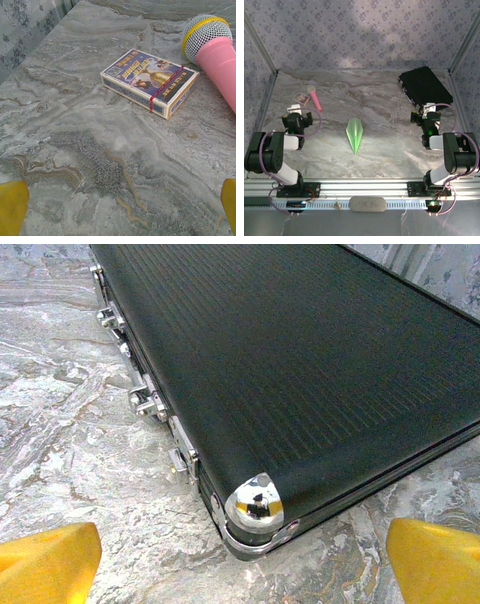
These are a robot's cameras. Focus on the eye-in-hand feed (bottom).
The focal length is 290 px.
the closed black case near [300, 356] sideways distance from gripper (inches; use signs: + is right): 1.2
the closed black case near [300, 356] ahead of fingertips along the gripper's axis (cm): 8.0
